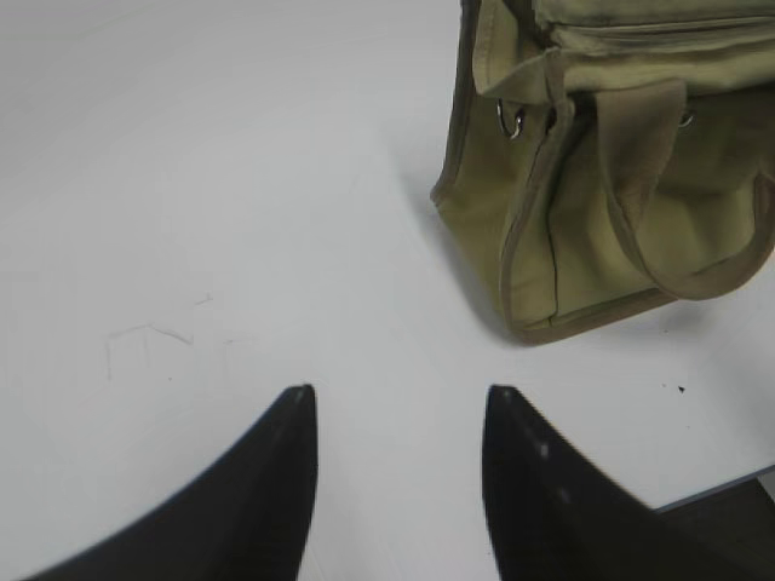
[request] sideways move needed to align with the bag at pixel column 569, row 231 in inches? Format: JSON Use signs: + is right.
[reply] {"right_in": 4.4}
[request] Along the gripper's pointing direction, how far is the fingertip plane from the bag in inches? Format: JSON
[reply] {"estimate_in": 10.5}
